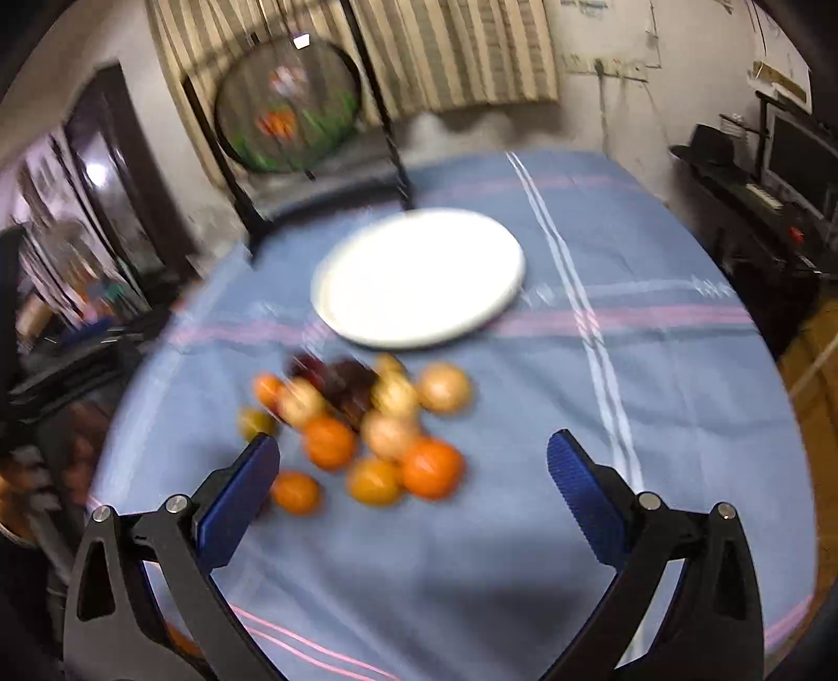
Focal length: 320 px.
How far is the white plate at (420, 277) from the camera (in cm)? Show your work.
True size ≈ 25.3 cm
Opposite edges: (314, 306), (522, 251)
Size in pixels = √((522 - 314)² + (306 - 251)²) = 215 px
Depth = focal length × true size / size in pixels = 320 × 25.3 / 215 = 37.7 cm
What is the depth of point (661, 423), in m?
0.204
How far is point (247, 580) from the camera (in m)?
0.195
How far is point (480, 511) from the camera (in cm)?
20.8
